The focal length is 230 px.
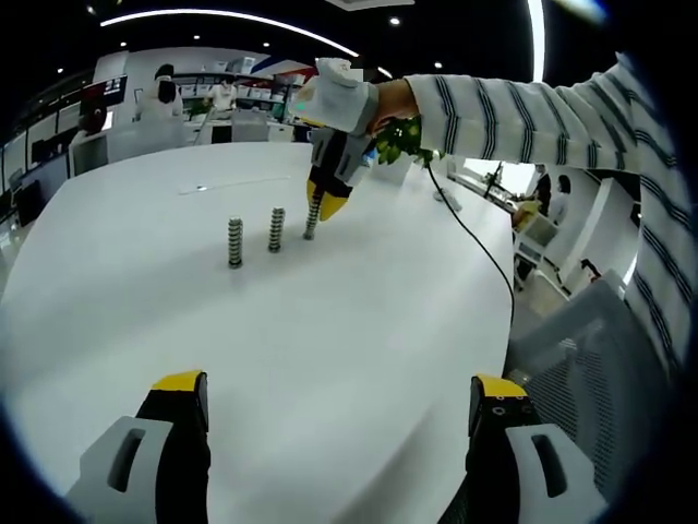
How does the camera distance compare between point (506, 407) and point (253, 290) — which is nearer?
point (506, 407)

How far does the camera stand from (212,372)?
14.1 centimetres

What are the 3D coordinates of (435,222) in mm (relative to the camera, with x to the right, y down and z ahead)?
(236, -129, 554)

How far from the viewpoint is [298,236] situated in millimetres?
325

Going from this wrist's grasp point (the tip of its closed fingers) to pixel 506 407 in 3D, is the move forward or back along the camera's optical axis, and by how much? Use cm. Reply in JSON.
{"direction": "back", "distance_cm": 5.1}

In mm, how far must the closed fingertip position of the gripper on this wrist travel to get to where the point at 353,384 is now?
61

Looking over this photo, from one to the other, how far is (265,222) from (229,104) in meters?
4.52

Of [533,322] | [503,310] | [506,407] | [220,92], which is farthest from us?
[220,92]

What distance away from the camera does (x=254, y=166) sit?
584 millimetres

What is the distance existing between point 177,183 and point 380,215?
463 mm

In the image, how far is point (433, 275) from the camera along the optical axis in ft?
1.10

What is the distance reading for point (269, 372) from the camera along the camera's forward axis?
0.16 metres

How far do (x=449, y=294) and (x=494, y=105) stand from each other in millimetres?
257

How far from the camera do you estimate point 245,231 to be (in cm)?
30.2

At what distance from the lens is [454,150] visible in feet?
0.74

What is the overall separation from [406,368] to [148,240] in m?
0.35

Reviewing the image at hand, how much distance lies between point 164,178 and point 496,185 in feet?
10.78

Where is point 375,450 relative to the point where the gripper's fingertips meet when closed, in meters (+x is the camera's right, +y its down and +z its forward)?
(0.019, 0.066, 0.011)

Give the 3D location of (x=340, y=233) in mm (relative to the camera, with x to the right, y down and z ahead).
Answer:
(-6, -62, 365)

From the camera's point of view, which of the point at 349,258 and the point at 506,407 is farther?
the point at 349,258

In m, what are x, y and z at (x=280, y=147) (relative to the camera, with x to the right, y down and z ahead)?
(-0.292, -0.572, 0.927)

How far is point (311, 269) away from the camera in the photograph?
0.27 metres

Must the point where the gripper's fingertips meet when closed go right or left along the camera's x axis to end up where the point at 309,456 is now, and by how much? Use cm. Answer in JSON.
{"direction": "left", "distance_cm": 2.6}

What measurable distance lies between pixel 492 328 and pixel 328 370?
0.779 feet

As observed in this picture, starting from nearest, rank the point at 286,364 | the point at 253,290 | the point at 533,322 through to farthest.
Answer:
1. the point at 286,364
2. the point at 253,290
3. the point at 533,322

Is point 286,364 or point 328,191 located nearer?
point 286,364

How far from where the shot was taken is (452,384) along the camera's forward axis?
0.604 ft
